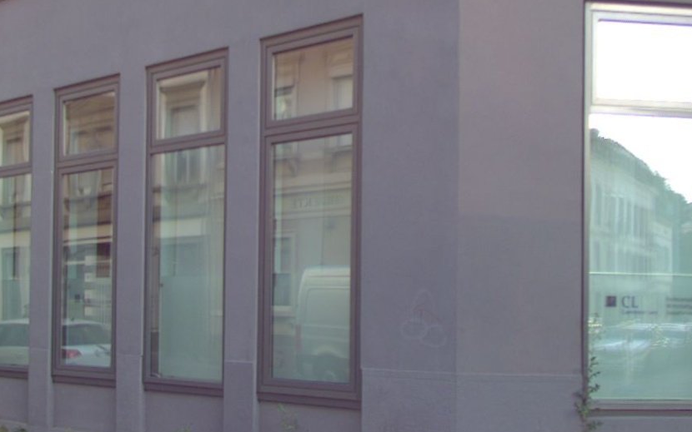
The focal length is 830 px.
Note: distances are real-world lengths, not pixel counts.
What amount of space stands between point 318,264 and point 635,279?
2650mm

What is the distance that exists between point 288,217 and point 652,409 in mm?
3433

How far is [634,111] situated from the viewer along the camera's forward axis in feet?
23.8

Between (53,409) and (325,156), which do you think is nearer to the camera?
(325,156)

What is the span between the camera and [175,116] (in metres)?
8.73

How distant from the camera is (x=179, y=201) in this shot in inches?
339

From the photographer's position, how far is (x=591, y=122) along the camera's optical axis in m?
6.93

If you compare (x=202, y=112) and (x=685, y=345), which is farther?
(x=202, y=112)

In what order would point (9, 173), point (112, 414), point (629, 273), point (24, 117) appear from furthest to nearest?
1. point (24, 117)
2. point (9, 173)
3. point (112, 414)
4. point (629, 273)

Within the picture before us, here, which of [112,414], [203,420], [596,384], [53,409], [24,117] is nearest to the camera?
[596,384]

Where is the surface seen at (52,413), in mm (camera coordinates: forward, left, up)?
(8744, 3242, -2117)

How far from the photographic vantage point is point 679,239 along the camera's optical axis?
7.38 meters

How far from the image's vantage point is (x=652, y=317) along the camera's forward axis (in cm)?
720

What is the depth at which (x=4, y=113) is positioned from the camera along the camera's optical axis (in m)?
9.61

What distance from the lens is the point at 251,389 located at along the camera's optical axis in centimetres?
729

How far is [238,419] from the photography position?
7.37 meters

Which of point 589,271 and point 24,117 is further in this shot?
point 24,117

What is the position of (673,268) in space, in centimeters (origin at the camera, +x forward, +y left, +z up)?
(734, -270, -45)

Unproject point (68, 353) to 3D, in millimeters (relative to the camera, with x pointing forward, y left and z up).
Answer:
(8984, 3125, -1500)

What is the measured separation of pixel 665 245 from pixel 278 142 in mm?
3424

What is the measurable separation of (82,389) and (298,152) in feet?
11.3

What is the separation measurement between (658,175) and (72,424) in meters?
6.18

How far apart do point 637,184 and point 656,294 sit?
0.90 meters
